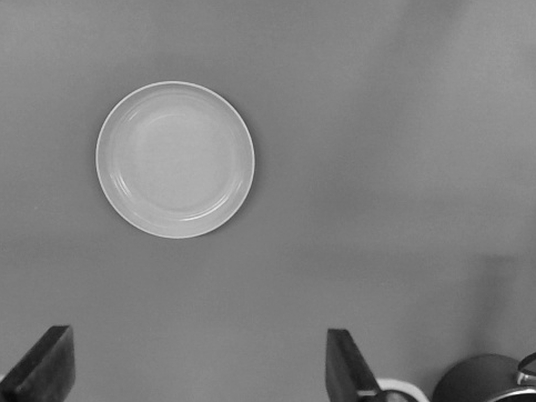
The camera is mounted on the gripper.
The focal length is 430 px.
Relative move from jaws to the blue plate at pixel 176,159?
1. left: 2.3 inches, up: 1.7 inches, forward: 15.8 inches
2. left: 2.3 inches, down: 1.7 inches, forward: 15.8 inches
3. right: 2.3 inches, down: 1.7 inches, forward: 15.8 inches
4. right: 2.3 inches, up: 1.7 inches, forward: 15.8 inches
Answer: 1
